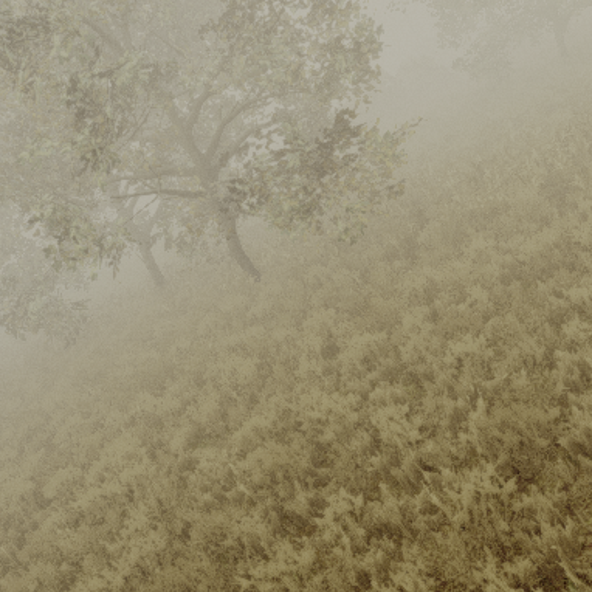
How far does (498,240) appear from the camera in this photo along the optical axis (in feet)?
29.0

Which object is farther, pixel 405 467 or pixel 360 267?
pixel 360 267

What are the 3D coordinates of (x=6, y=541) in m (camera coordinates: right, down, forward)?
(-4.45, 3.73, 7.93)

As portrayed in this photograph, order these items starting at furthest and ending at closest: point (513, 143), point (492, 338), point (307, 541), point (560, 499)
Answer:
point (513, 143)
point (492, 338)
point (307, 541)
point (560, 499)

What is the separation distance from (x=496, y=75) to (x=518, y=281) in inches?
648

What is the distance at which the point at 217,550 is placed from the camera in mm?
5232

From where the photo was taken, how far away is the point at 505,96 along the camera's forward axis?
62.0ft

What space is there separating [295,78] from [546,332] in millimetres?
7443

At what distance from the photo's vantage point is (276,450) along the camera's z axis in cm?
566

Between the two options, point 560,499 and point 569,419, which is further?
point 569,419

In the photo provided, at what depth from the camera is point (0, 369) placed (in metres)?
18.7

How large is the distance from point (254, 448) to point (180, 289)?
11.3 meters

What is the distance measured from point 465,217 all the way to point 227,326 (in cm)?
556

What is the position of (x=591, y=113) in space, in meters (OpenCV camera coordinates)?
(6.55, -4.08, 10.76)

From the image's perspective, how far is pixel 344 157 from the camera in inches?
370

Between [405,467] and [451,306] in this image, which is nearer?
[405,467]

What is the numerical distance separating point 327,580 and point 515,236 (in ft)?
19.2

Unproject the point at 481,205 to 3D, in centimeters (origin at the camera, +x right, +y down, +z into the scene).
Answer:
(356, -178, 946)

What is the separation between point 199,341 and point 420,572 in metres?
7.89

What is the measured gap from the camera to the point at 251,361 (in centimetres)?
840

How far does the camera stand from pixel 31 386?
1446cm

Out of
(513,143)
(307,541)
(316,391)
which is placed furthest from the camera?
(513,143)

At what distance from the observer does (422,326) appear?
6970 mm
